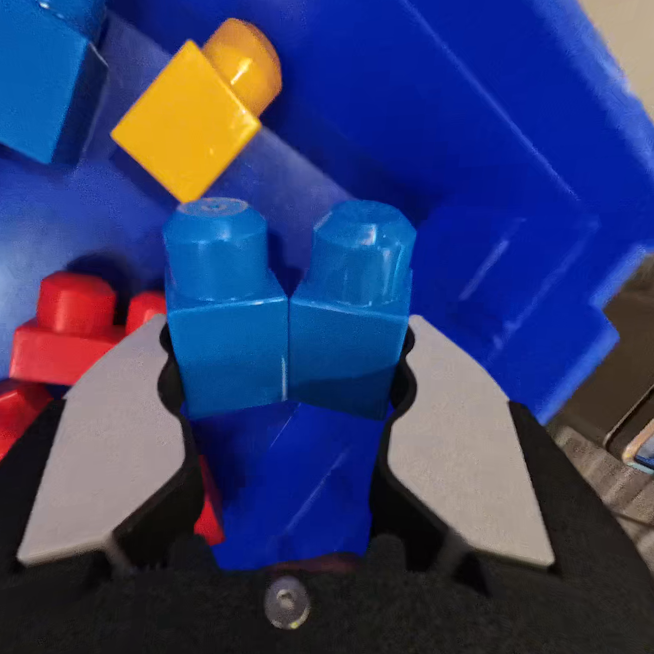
Which would the camera see as farther away: the spot at 437,223 or the spot at 547,96? -> the spot at 437,223
Which would the camera see as farther away: the spot at 366,264 or the spot at 45,180? -> the spot at 45,180
Which would the camera see as farther away: the spot at 257,441 or the spot at 71,217? -> the spot at 257,441
Does the gap between the lens and the spot at 466,9 exceed 0.04 m? (Y/N) -> Y
